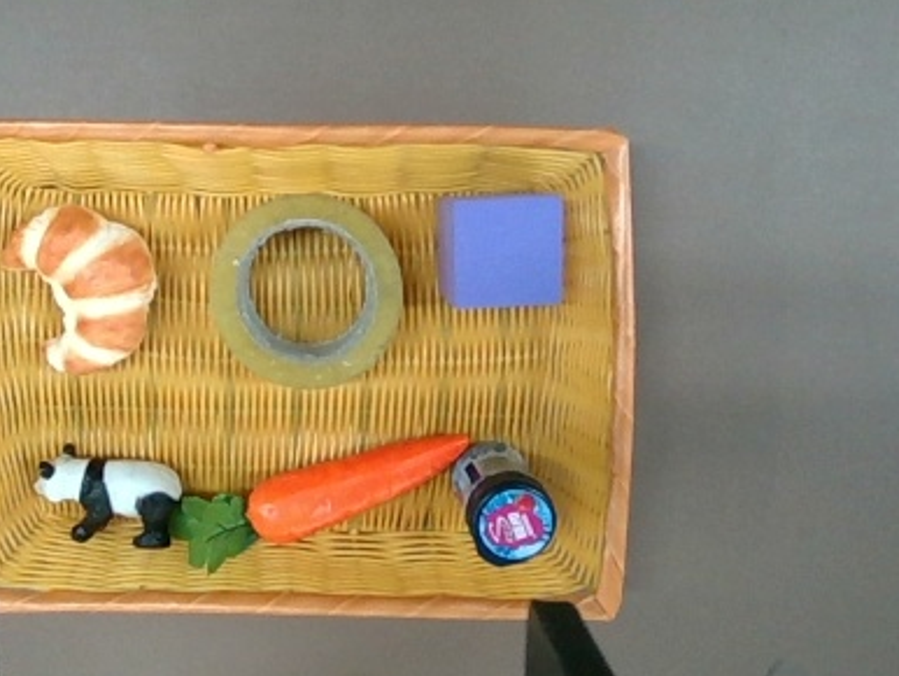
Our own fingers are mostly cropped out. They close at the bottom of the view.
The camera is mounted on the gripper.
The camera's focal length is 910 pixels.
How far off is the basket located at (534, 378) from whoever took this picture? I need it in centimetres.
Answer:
About 56.8cm
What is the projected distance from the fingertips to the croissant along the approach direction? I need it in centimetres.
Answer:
About 35.7cm
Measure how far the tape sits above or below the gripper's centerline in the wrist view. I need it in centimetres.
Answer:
Up by 0.2cm
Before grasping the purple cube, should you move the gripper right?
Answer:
Yes
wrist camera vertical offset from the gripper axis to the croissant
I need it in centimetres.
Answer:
Up by 6.3cm
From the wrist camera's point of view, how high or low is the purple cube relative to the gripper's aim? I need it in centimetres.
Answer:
Up by 7.3cm
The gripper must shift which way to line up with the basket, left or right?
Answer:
Right
